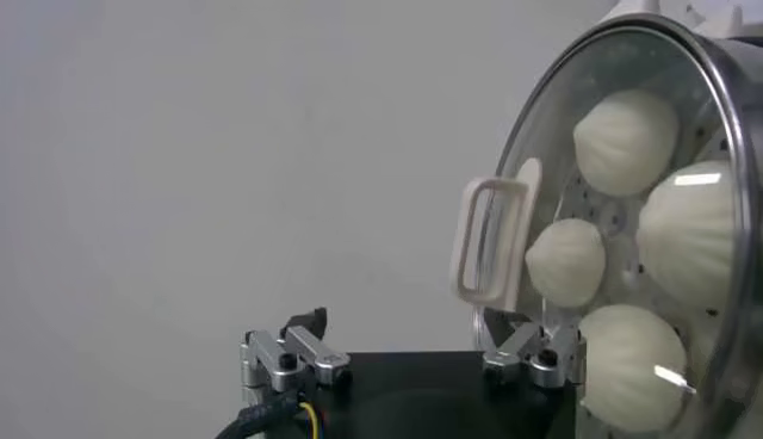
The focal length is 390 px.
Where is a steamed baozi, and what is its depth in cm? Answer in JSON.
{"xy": [626, 133], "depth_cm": 27.0}
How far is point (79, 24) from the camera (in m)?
0.57
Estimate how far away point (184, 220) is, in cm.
57.0
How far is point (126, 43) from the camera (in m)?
0.57
